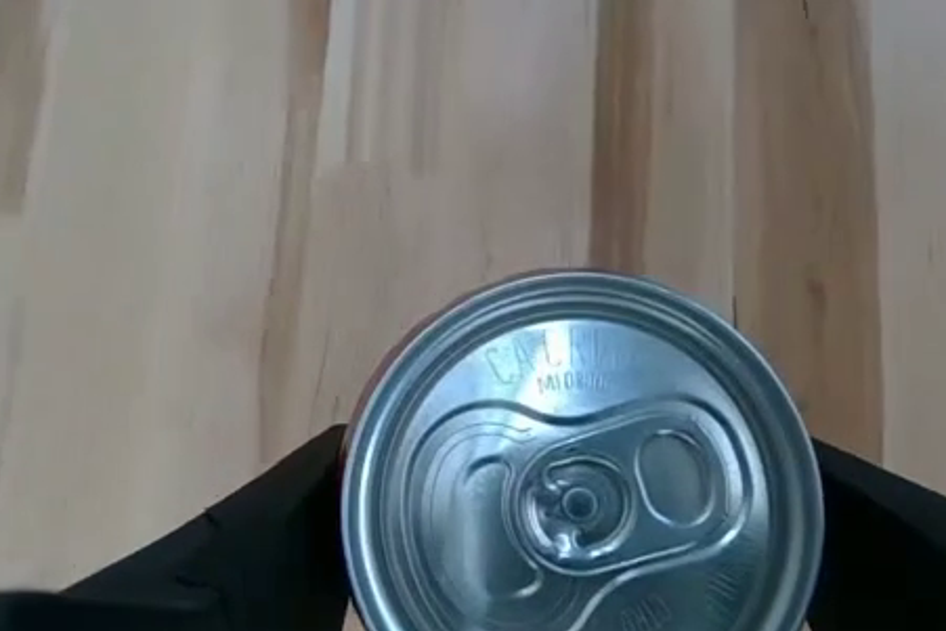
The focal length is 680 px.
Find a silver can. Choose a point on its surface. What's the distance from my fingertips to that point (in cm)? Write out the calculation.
Where the fingertips would meet: at (580, 453), depth ≈ 10.9 cm
Silver can: at (584, 516), depth ≈ 8.4 cm
Forward = object depth − fingertip depth = 8.4 − 10.9 = -2.5 cm
Right of the fingertips ≈ -0.2 cm
Down from the fingertips ≈ 0.4 cm
Distance = √(forward² + right² + down²) = √((-2.5)² + (-0.2)² + 0.4²) = 2.5 cm
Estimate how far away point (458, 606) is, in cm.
8.1
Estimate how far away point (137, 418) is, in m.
0.207
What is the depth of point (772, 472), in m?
0.085
